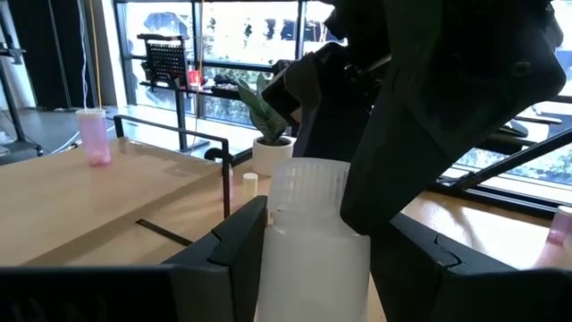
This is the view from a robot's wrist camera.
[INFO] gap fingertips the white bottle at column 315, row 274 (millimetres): 30
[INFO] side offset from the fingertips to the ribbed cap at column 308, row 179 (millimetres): 4 to the left
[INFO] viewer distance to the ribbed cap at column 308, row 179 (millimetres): 89
